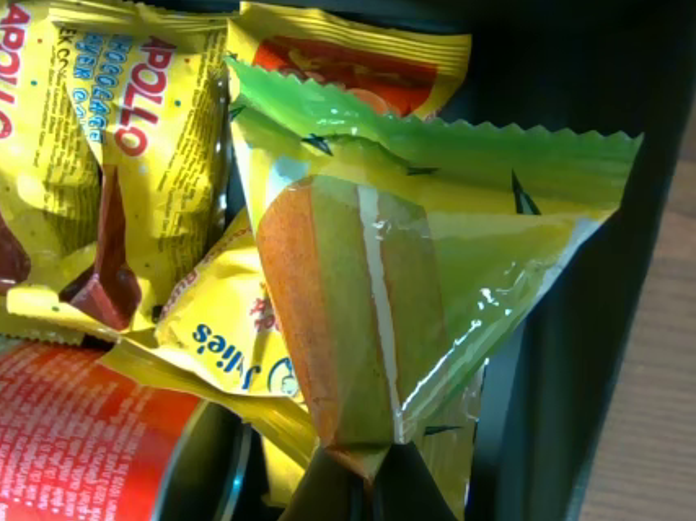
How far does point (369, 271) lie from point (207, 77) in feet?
0.302

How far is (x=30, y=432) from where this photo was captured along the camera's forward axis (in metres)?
0.141

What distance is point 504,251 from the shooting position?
7.7cm

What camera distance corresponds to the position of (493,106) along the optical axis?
14.8 cm

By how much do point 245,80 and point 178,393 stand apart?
0.097 metres

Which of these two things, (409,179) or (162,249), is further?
(162,249)

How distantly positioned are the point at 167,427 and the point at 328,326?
0.275 feet

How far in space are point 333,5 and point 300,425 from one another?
0.357 feet

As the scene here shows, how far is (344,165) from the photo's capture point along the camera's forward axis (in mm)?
78

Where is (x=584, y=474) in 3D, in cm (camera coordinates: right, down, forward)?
(4.3, 3.9, 9.4)

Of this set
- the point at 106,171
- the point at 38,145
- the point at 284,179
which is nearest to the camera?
the point at 284,179

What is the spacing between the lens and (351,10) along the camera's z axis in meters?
0.138

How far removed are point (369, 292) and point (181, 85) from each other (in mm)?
93

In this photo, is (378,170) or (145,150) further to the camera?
(145,150)

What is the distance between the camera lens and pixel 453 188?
0.080m

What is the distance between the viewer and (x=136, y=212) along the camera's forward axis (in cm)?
14.3

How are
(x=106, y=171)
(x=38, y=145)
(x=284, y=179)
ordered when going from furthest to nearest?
(x=38, y=145) > (x=106, y=171) > (x=284, y=179)

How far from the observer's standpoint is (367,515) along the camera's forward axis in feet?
0.223

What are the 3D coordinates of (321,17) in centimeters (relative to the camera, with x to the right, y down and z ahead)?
(-0.7, -6.6, 14.2)

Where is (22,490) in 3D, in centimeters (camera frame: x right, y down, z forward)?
(-8.4, 5.9, 13.7)

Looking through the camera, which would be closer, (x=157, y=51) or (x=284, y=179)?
(x=284, y=179)

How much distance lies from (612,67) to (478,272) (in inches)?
2.79

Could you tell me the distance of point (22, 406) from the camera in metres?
0.145
